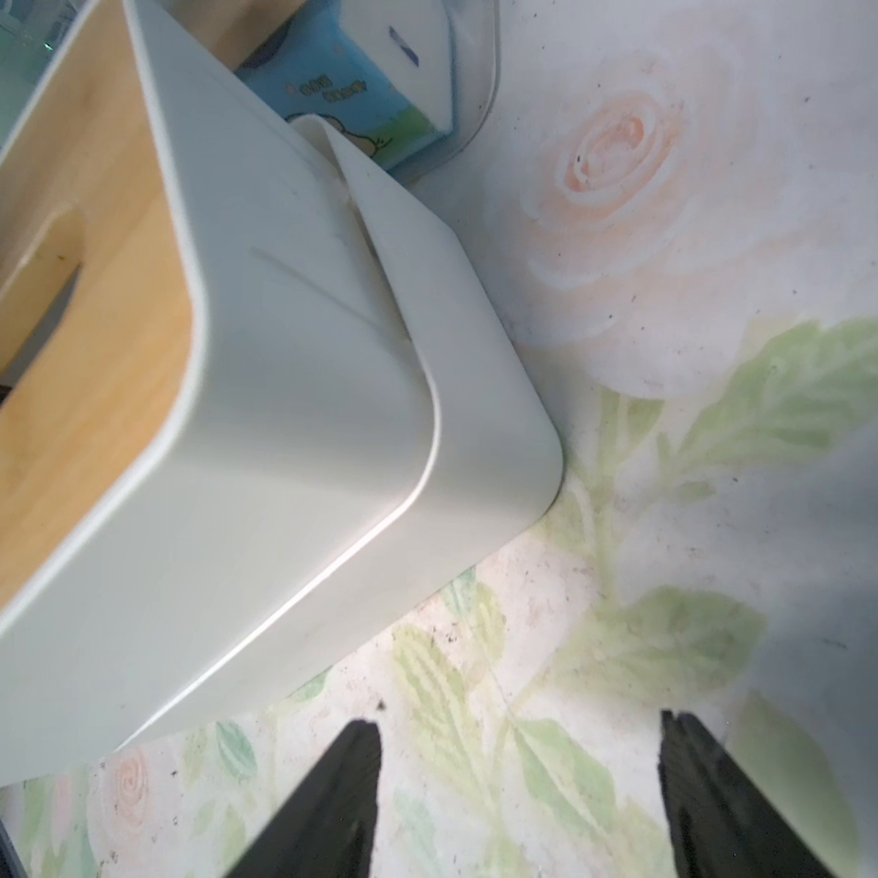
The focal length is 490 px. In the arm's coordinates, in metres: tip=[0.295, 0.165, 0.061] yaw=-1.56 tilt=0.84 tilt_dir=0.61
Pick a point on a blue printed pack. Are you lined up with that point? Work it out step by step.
Blue printed pack: pixel (361, 99)
Going straight down, the gripper lands at: (610, 683)
Gap right in the image ≈ -0.067 m
Gap up in the image ≈ 0.177 m
Image right, in the arm's axes = (cos(yaw), sin(yaw)) = (cos(-1.56), sin(-1.56)) = (0.011, -1.000)
Image up, in the arm's axes = (-sin(yaw), cos(yaw)) = (1.000, 0.011)
Move = gap right · image right + gap up · image up = -0.067 · (0.011, -1.000) + 0.177 · (1.000, 0.011) = (0.176, 0.069) m
Target = tip + move = (0.295, 0.165) + (0.176, 0.069) = (0.471, 0.234) m
Distance to move = √(0.176² + 0.069²) = 0.189 m
Lined up (within 0.02 m)? 0.189 ≥ 0.02, so no
